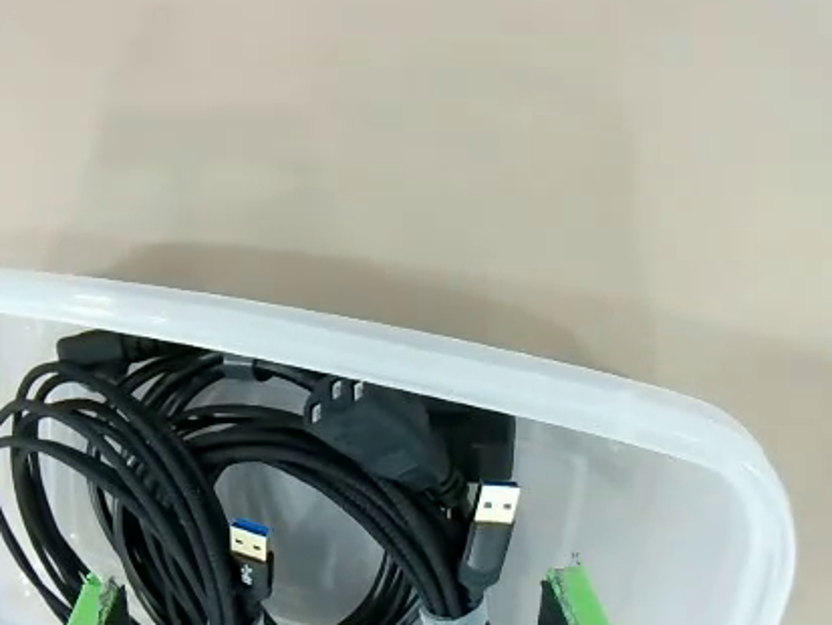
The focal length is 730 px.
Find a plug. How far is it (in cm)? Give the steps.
Pixel: (375, 424)
Opposite edges: (307, 404), (448, 455)
Apparent span = sqrt((448 - 307)^2 + (455 - 404)^2) = 150 px
Actual span ≈ 4.2 cm
Depth = focal length * actual span / apparent span = 730 * 4.2 / 150 = 20.4 cm
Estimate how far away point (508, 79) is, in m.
0.241
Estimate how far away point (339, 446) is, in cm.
19.9
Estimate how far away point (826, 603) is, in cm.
25.5
